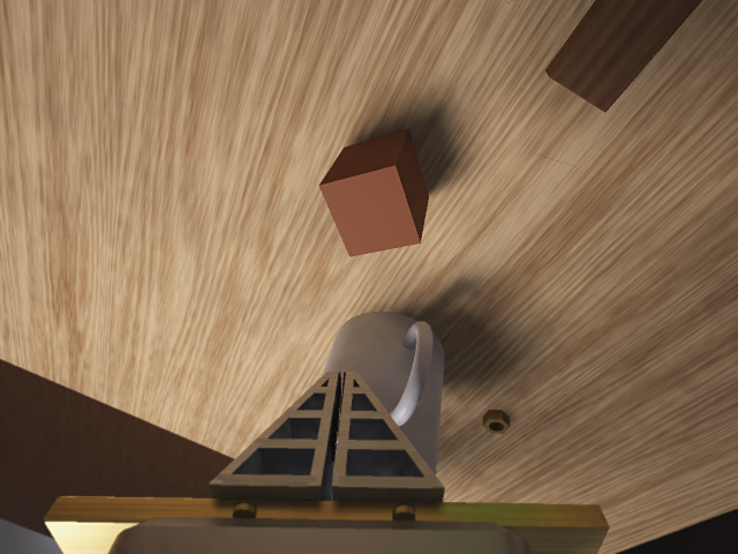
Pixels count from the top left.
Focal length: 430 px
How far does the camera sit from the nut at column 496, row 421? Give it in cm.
36.2 cm

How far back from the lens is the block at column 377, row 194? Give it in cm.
21.1 cm

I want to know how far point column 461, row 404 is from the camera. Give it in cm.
37.4 cm

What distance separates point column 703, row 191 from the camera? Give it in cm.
23.1 cm

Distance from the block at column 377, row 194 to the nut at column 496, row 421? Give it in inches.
9.6 in

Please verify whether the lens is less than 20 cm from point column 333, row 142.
no

